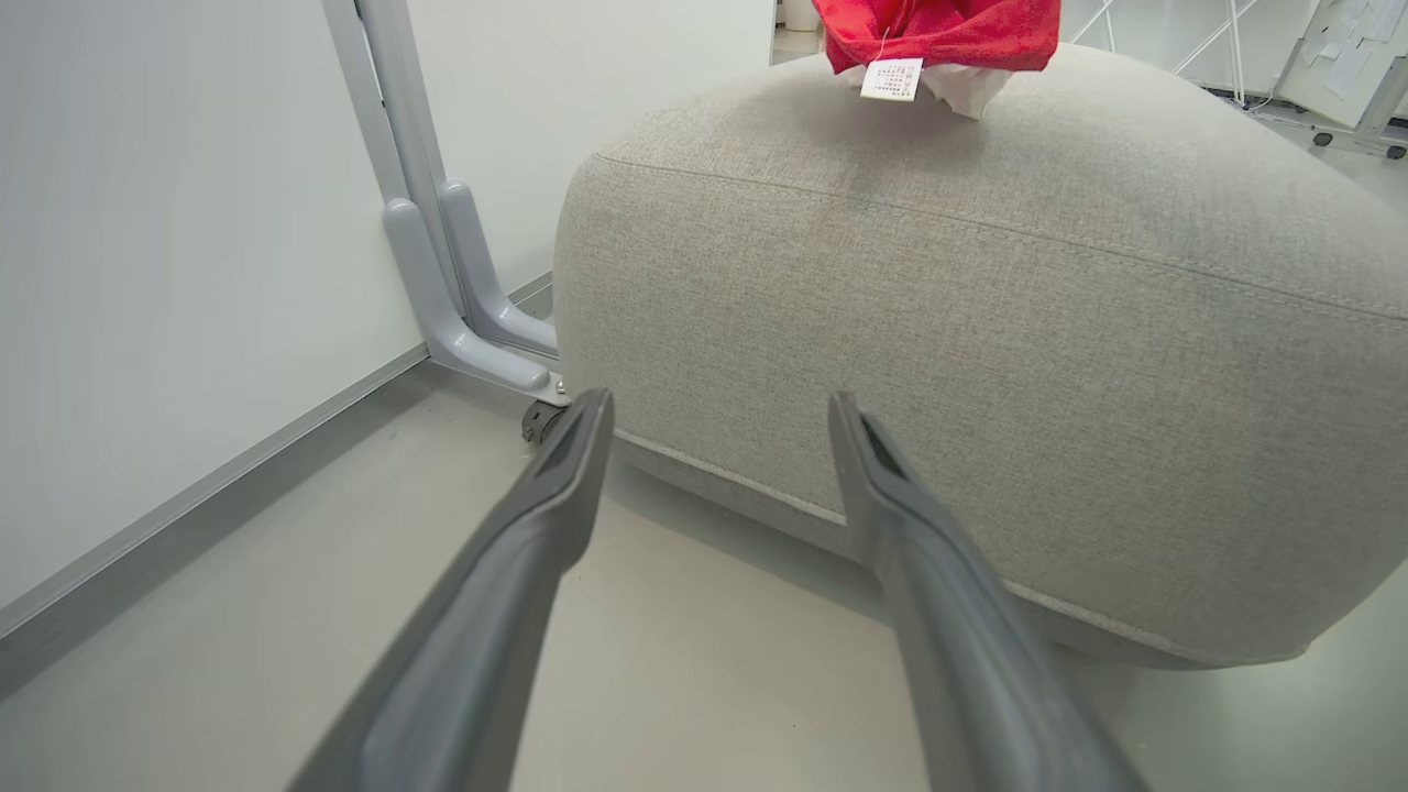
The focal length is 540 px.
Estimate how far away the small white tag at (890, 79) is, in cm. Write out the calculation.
Physical span ≈ 2.6 cm
Edges: (864, 79), (919, 79)
Apparent span = 919 - 864 = 55 px
Depth = focal length · physical span / apparent span = 540 · 2.6 / 55 = 25.5 cm
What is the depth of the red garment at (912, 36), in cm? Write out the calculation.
Physical span ≈ 10.9 cm
Edges: (827, 36), (1057, 36)
Apparent span = 1057 - 827 = 230 px
Depth = focal length · physical span / apparent span = 540 · 10.9 / 230 = 25.6 cm
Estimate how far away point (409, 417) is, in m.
0.586
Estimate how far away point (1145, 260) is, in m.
0.243
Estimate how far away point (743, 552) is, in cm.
47.0
